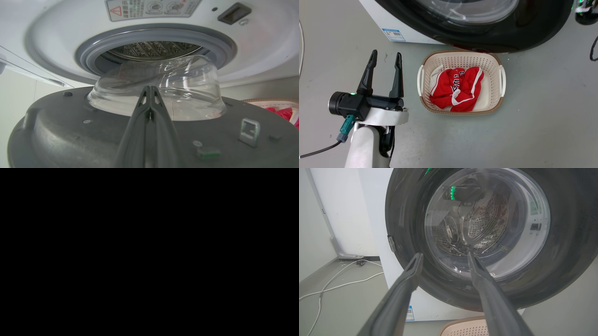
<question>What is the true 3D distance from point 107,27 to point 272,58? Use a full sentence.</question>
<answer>From point 107,27 to point 272,58 it is 285 millimeters.</answer>
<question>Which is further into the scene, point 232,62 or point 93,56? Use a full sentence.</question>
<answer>Given point 232,62 and point 93,56, the farther one from the lens is point 232,62.</answer>
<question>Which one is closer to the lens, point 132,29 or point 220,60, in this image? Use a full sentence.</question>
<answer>Weighing point 132,29 against point 220,60 for camera distance, the nearer is point 132,29.</answer>
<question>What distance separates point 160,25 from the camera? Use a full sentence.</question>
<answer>The image puts point 160,25 at a depth of 137 millimeters.</answer>
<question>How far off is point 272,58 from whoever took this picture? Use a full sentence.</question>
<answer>The distance between the lens and point 272,58 is 201 millimeters.</answer>
